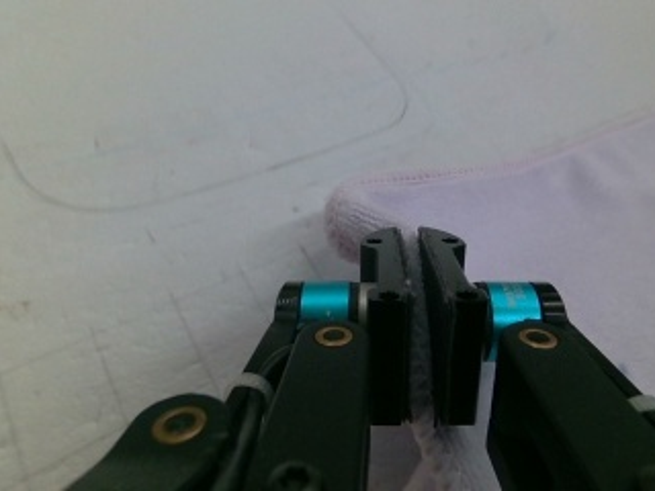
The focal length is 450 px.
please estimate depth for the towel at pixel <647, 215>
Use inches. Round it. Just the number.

7

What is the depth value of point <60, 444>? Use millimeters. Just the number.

101

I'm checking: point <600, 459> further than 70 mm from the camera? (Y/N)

N.

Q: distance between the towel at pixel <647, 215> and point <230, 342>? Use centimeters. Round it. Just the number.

18

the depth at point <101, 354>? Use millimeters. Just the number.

112

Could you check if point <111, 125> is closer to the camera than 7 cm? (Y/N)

N.

